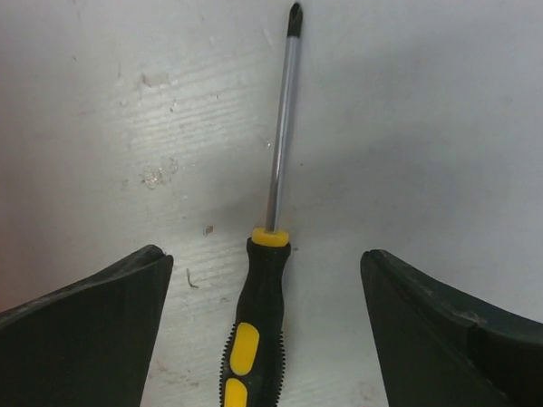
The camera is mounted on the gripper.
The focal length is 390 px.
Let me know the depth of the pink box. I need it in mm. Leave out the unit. no pink box in view
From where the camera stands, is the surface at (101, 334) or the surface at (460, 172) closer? surface at (101, 334)
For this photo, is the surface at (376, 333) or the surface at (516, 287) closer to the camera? surface at (376, 333)
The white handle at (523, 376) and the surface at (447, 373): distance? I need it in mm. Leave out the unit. white handle not found
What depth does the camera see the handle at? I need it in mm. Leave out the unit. 177
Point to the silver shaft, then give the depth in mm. (281, 139), 178 mm
